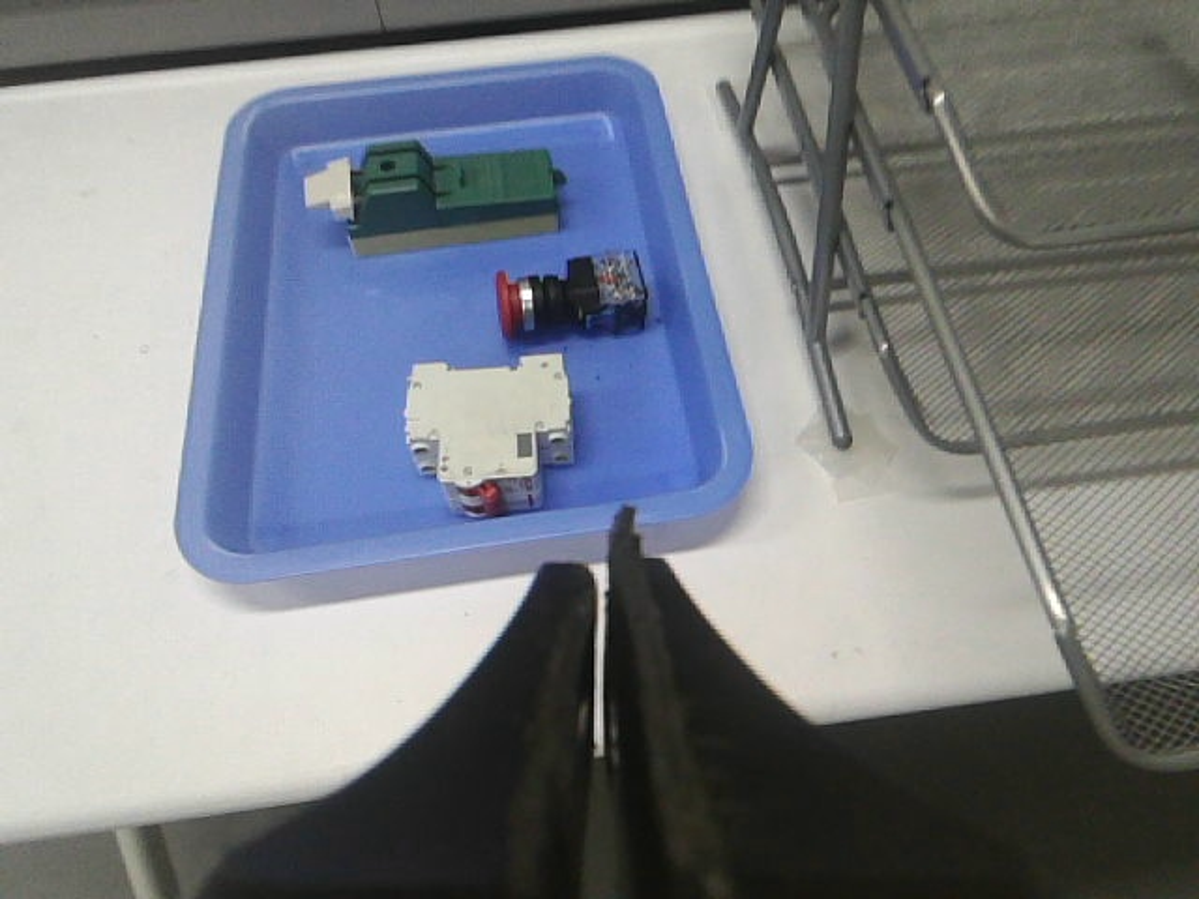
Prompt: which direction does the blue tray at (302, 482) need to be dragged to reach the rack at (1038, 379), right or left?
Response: Right.

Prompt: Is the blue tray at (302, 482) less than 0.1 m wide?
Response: No.

